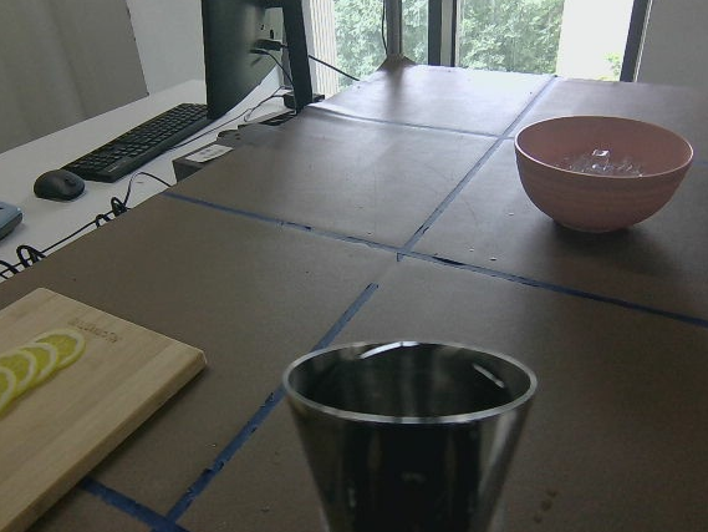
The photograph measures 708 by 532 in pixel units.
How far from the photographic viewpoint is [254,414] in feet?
1.588

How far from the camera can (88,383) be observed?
19.79 inches

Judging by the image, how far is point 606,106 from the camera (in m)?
1.072

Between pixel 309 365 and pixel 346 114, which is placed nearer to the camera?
pixel 309 365

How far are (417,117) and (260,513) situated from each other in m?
0.824

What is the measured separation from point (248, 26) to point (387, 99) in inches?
12.03

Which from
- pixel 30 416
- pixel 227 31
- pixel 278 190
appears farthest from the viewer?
pixel 227 31

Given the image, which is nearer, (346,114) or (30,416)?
(30,416)

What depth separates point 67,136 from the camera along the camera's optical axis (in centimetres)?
140.3

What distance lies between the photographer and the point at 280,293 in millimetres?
628

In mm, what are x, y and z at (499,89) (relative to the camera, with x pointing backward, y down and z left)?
(-1193, -365, -300)

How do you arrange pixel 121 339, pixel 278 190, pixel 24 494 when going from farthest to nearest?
pixel 278 190
pixel 121 339
pixel 24 494

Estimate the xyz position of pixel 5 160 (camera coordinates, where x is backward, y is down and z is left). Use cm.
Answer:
(-128.8, -23.6, 77.7)

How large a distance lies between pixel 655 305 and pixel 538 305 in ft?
0.372

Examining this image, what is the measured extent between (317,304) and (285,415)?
0.500 ft

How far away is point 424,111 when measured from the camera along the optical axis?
3.601 feet

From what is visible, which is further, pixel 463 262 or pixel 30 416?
pixel 463 262

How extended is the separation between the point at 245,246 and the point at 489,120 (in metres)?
0.551

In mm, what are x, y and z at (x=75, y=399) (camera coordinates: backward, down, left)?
(-486, 112, 234)

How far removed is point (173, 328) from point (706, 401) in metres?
0.485

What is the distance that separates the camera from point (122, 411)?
47.4 centimetres

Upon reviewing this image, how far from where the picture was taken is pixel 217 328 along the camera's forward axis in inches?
22.92

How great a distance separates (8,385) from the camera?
49.0 centimetres
